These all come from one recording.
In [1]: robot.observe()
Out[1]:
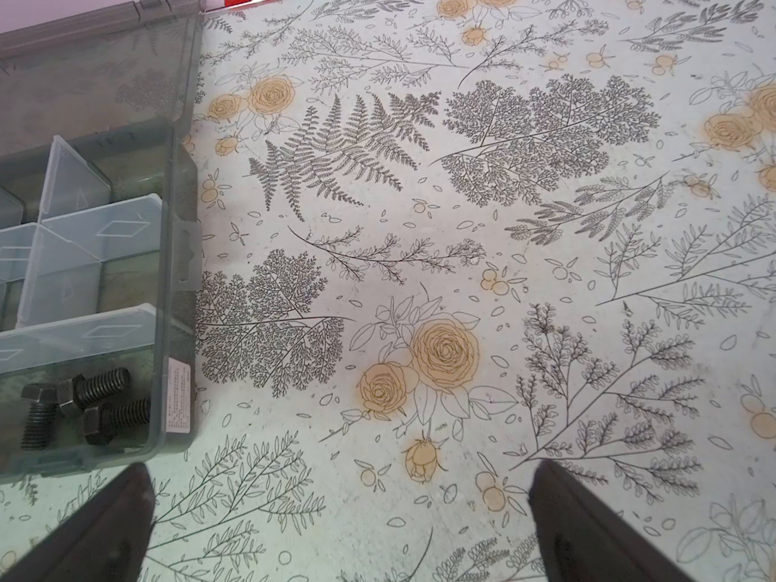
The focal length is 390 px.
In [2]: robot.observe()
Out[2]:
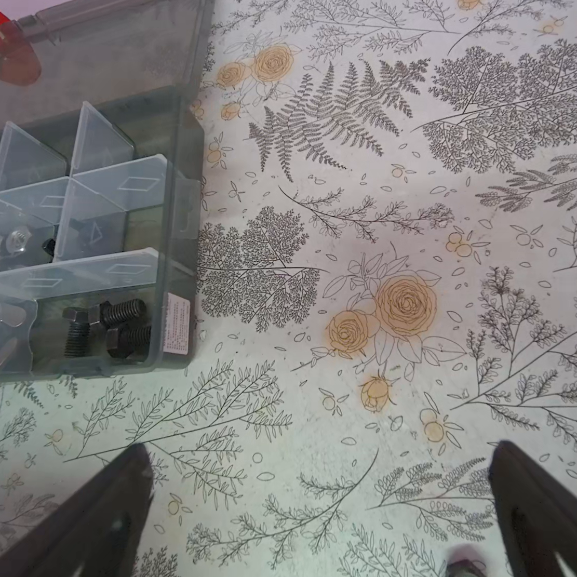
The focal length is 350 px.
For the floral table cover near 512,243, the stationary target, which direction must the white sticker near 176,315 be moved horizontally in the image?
right
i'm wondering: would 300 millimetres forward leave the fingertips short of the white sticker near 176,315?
no
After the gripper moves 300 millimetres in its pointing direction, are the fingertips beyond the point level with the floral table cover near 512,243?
yes
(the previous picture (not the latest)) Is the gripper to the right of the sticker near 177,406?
yes
